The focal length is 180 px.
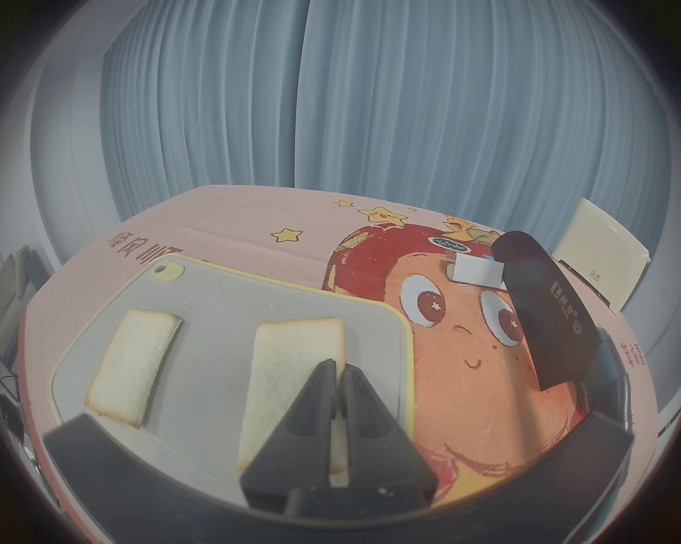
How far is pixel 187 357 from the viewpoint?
83mm

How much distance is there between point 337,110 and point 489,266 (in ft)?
2.83

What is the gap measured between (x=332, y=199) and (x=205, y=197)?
11.44 inches

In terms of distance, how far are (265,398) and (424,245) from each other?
225 millimetres

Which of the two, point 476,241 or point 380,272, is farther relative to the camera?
point 476,241

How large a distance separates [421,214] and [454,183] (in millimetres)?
582

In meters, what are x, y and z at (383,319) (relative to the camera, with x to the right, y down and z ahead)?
(0.029, 0.032, 0.122)

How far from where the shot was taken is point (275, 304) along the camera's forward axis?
12.5cm

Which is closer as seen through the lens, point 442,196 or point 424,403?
point 424,403

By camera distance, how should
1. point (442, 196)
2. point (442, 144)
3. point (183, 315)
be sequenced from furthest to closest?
1. point (442, 196)
2. point (442, 144)
3. point (183, 315)

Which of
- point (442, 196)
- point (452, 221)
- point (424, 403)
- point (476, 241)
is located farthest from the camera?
point (442, 196)

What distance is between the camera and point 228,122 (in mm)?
746

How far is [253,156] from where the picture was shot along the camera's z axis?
0.82m

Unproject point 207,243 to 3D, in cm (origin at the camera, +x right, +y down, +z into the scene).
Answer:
(-15.6, -3.4, 18.6)

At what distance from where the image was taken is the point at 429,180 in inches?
28.22

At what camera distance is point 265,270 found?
15.8 centimetres

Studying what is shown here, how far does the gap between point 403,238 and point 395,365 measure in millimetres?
175

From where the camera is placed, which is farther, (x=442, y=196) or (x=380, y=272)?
(x=442, y=196)

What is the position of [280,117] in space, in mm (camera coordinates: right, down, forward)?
(-278, -718, 668)

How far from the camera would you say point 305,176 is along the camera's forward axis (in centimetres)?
82.5

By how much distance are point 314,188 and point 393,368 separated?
92.4 cm

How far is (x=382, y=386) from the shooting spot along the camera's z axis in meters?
0.09

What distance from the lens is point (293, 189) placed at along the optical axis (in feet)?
1.26
